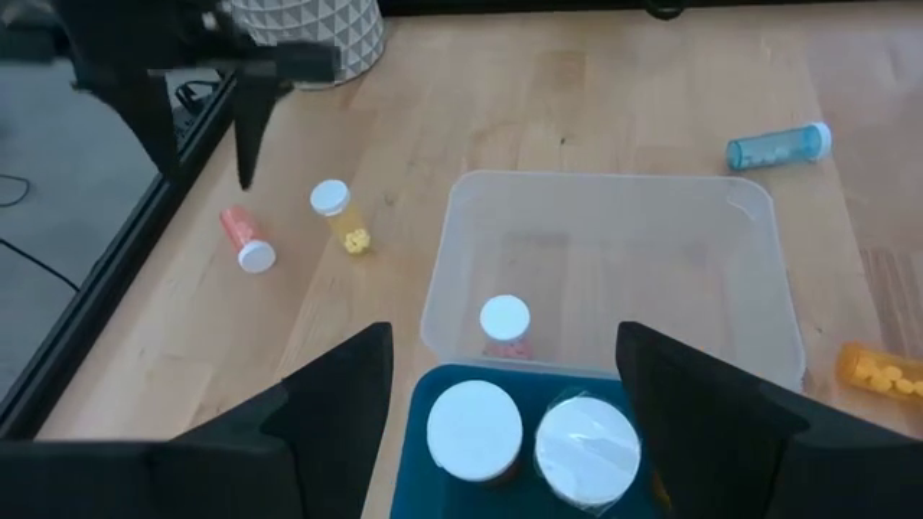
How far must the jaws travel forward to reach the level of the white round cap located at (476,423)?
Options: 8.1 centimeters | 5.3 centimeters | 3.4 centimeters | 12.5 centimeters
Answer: 8.1 centimeters
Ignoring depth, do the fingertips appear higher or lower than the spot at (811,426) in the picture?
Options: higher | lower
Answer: higher
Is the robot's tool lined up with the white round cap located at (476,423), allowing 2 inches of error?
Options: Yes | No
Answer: No
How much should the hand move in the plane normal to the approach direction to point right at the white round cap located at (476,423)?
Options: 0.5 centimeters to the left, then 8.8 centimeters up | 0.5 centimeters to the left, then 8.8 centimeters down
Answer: 0.5 centimeters to the left, then 8.8 centimeters down
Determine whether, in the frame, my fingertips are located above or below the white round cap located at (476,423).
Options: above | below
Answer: above
